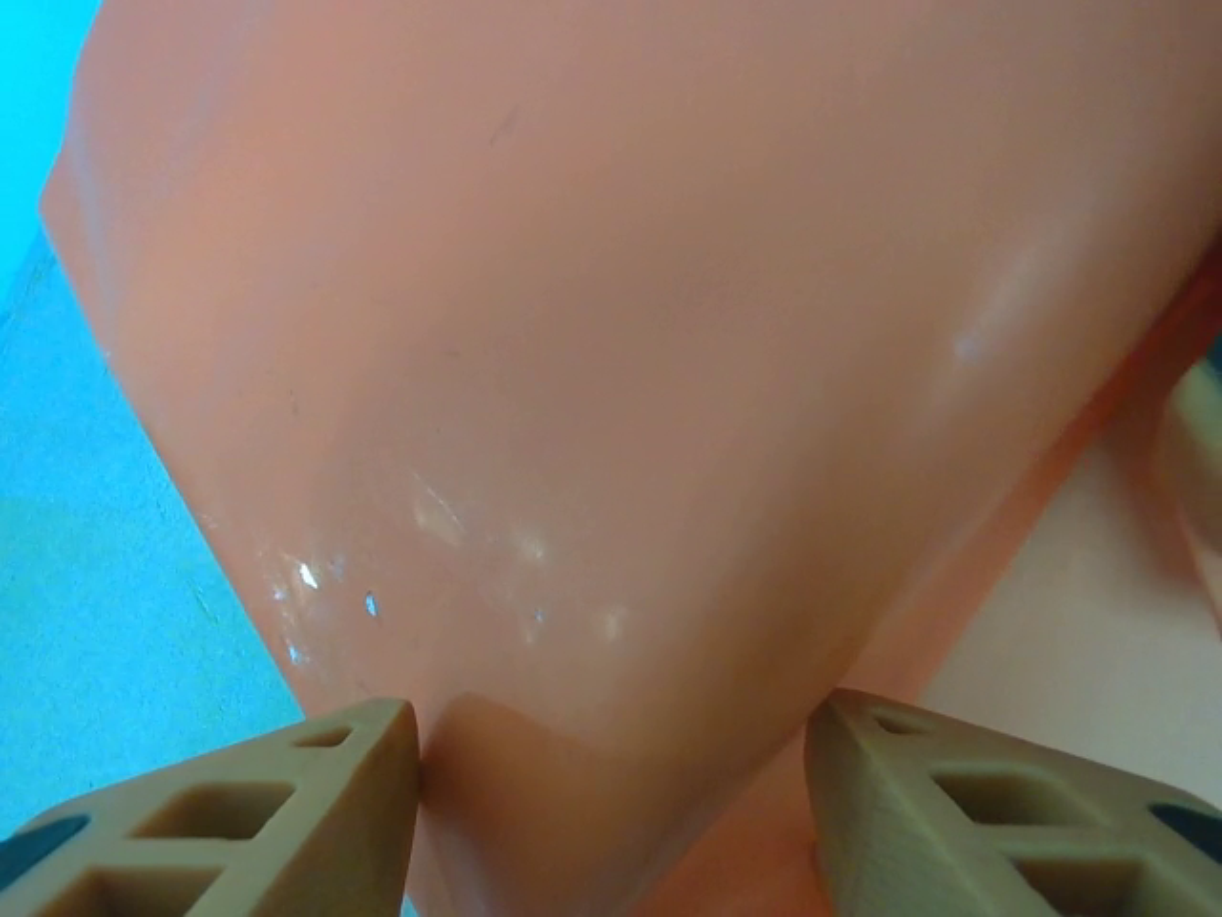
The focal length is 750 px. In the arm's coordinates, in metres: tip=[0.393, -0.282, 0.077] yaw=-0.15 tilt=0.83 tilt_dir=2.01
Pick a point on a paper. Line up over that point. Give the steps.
Paper: pixel (575, 383)
Going straight down, the gripper lands at: (609, 725)
Error right in the image ≈ 0.002 m
Error up in the image ≈ 0.042 m
Image right, in the arm's axes = (cos(yaw), sin(yaw)) = (cos(-0.15), sin(-0.15)) = (0.989, -0.149)
Image up, in the arm's axes = (-sin(yaw), cos(yaw)) = (0.149, 0.989)
Move = error right · image right + error up · image up = 0.002 · (0.989, -0.149) + 0.042 · (0.149, 0.989) = (0.008, 0.041) m
New position = tip + move = (0.393, -0.282) + (0.008, 0.041) = (0.401, -0.241) m
Length of the move = √(0.008² + 0.041²) = 0.042 m
Lined up already (within 0.02 m)? 0.042 ≥ 0.02, so no
